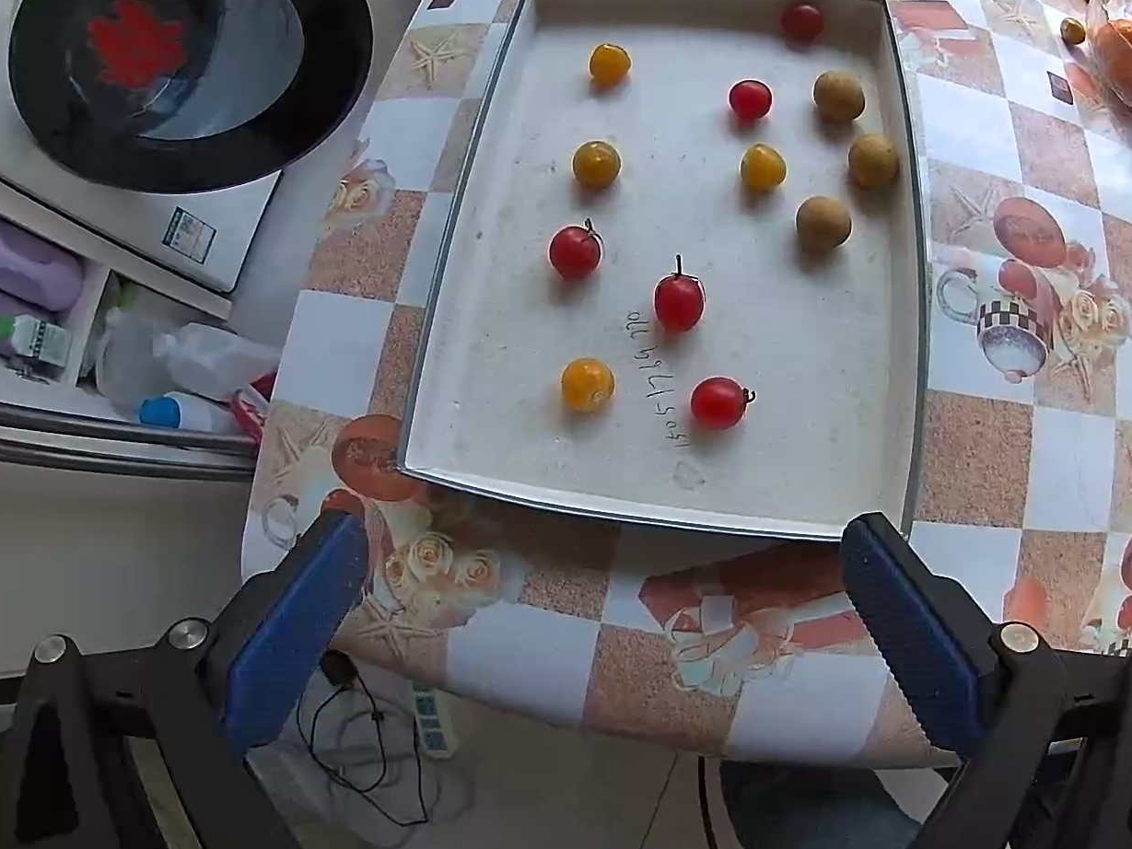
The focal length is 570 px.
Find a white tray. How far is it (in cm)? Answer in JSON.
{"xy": [827, 342], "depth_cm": 23.9}
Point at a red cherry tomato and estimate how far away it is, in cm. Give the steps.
Position in the image: (720, 401)
Opposite edges: (693, 389), (742, 417)
Size in the image = √((742 - 693)² + (417 - 389)²) = 56 px
True size ≈ 2.3 cm
Depth = focal length × true size / size in the image = 570 × 2.3 / 56 = 23.4 cm
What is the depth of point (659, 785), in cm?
66.3
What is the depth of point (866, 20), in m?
0.264
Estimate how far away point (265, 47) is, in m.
0.538
